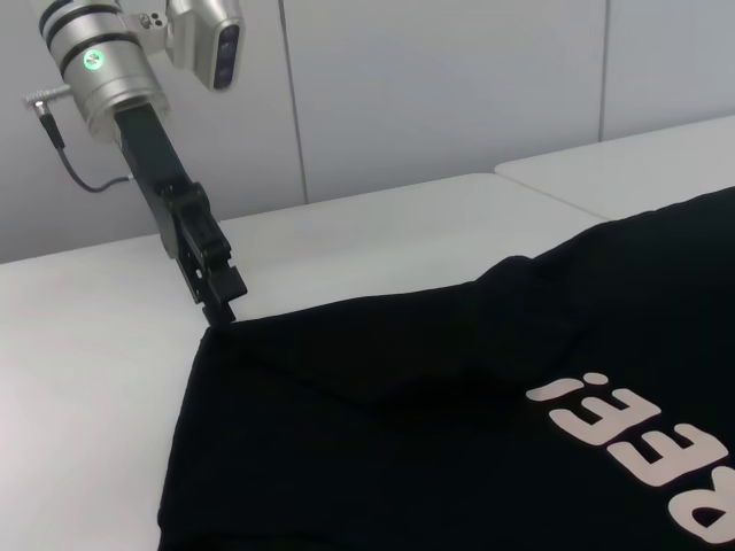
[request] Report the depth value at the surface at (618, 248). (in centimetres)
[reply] 58.7 centimetres
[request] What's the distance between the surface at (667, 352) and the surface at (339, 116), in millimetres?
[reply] 488 millimetres
